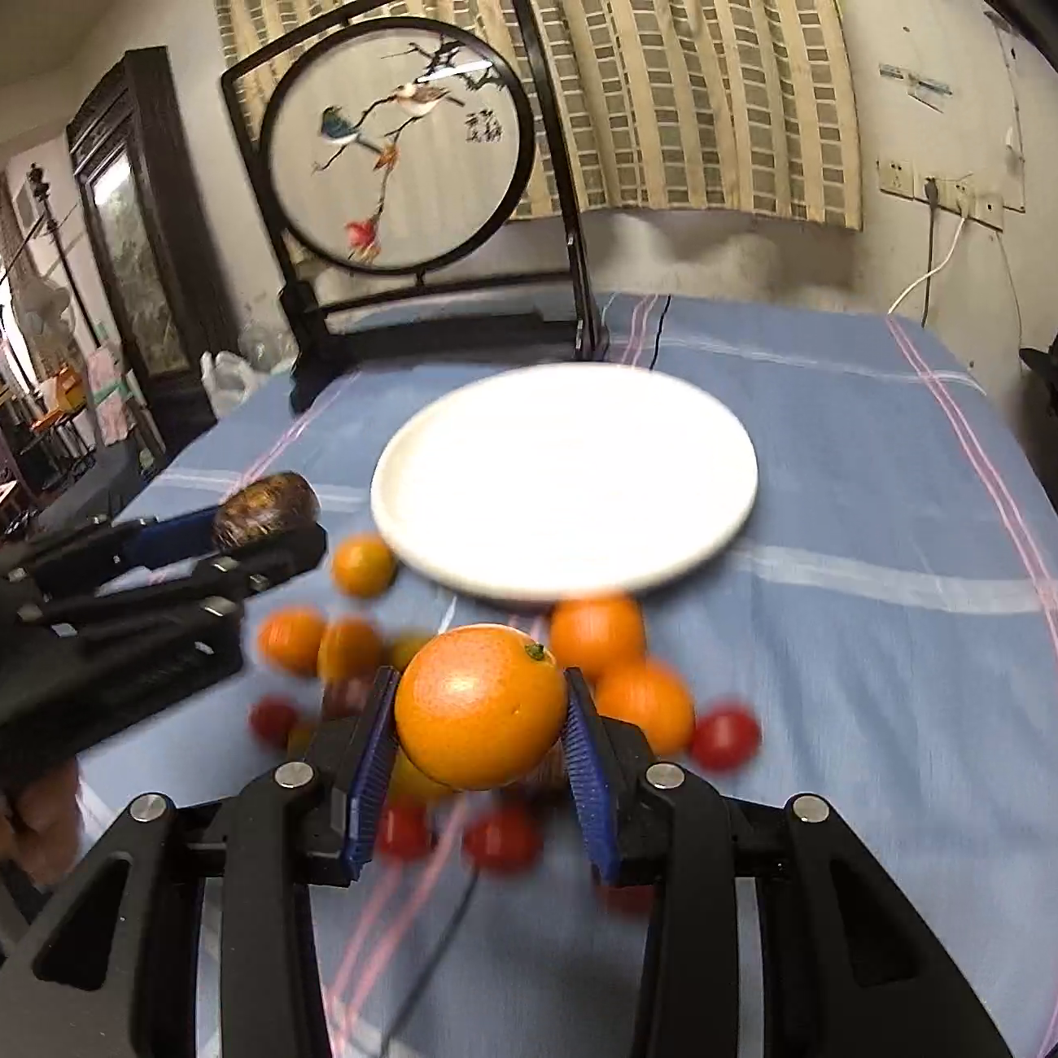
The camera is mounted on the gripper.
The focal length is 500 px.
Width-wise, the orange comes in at 0.037 m.
